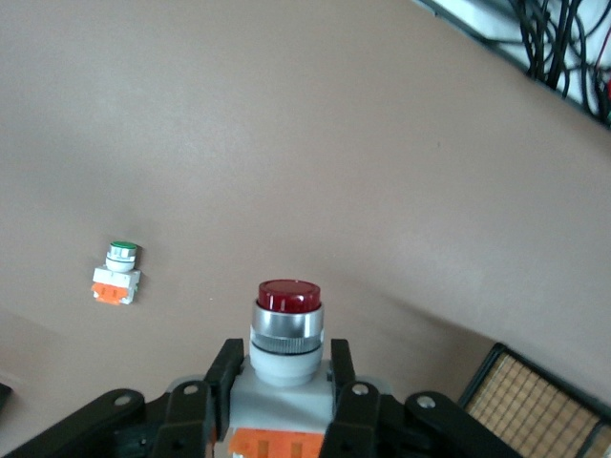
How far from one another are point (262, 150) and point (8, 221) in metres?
0.284

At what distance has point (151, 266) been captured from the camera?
1.348ft

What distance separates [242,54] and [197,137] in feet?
0.331

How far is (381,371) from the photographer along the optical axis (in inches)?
17.40

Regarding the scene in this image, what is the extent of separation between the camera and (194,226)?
1.344 ft

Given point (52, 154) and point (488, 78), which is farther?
point (488, 78)

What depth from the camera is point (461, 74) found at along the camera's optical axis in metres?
0.413

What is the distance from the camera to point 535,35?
39.0cm

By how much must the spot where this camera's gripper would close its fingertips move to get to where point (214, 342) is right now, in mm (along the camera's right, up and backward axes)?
(-98, -63, -260)

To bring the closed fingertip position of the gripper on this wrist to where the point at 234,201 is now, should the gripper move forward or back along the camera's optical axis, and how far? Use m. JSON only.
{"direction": "forward", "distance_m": 0.246}

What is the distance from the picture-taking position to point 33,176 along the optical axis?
0.392 metres

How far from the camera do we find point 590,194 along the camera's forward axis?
0.438 m

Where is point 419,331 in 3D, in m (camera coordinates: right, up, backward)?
(0.132, -0.118, -0.440)

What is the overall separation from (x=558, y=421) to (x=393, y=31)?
42.6 centimetres

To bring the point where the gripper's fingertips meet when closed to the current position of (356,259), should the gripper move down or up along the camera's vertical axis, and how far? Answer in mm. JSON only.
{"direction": "up", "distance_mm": 32}

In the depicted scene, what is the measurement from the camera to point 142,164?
0.399 meters

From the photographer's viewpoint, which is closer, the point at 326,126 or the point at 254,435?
the point at 254,435

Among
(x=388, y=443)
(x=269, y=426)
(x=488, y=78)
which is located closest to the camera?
(x=388, y=443)

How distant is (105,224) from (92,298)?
3.33 inches

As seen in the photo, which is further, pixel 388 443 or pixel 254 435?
pixel 254 435

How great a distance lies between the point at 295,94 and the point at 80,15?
0.234 metres

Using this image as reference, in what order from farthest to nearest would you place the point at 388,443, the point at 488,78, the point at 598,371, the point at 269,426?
1. the point at 598,371
2. the point at 488,78
3. the point at 269,426
4. the point at 388,443

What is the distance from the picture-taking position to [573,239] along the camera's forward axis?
442 millimetres

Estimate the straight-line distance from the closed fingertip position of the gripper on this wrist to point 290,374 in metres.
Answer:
0.034

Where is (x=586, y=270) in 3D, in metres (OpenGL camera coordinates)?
(0.339, -0.046, -0.447)

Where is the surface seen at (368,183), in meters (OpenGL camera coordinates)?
(0.068, 0.056, -0.418)

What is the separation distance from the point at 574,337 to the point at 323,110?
413 mm
